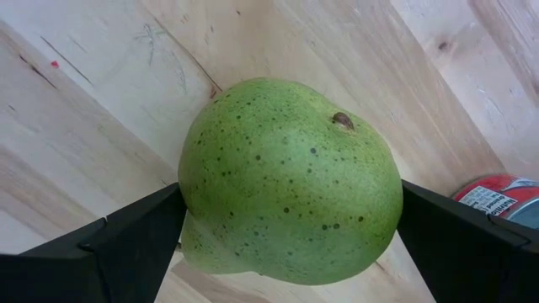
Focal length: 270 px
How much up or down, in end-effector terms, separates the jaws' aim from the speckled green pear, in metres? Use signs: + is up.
+0.020

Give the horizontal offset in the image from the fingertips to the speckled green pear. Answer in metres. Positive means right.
-0.004

